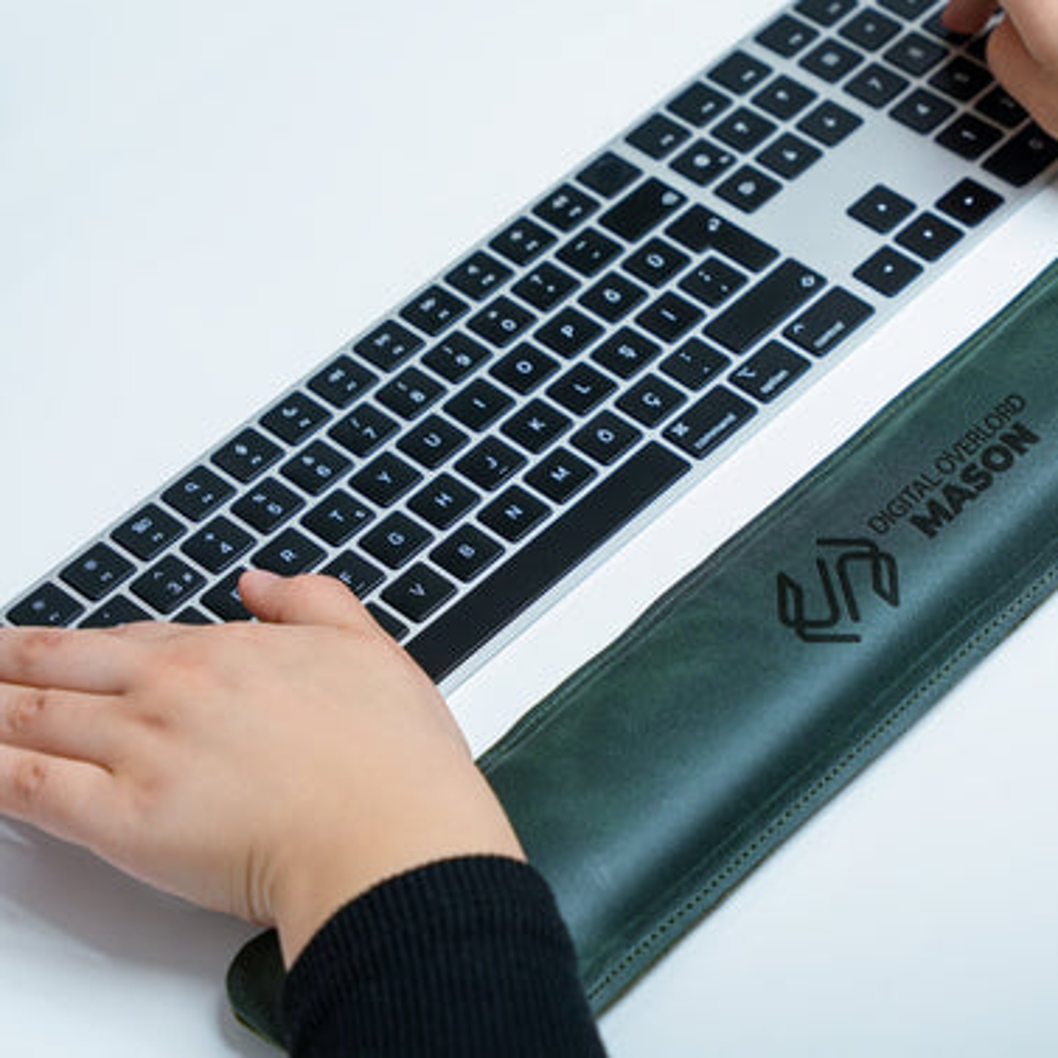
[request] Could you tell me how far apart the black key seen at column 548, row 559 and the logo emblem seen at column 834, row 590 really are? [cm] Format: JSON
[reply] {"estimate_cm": 7.7}
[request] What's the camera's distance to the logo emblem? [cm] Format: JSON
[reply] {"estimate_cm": 78.3}
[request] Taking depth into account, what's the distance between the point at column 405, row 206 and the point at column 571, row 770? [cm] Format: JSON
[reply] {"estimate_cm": 21.5}
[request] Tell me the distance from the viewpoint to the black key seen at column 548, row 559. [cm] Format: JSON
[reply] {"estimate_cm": 80.0}
